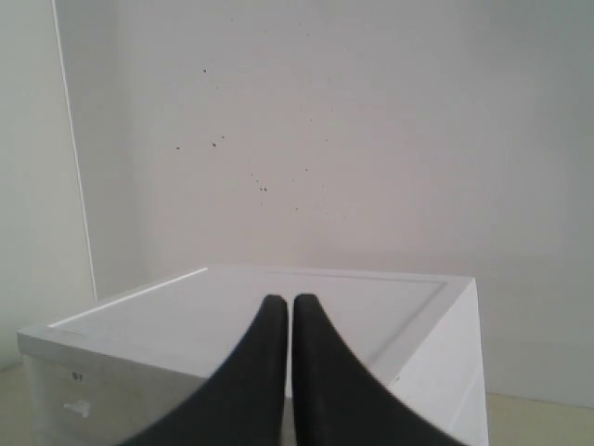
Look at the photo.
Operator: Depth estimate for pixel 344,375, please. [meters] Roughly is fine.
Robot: 0.08
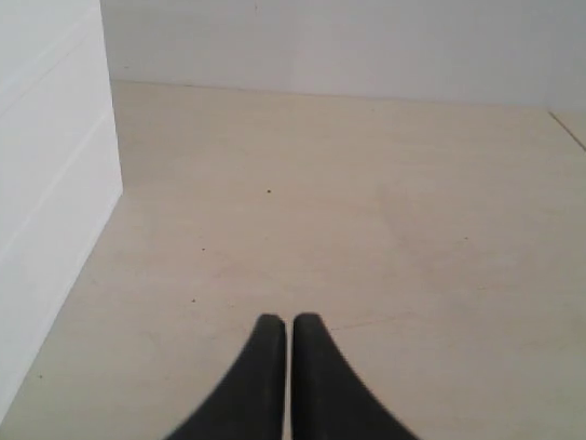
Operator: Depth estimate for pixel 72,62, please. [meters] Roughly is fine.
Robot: 0.32
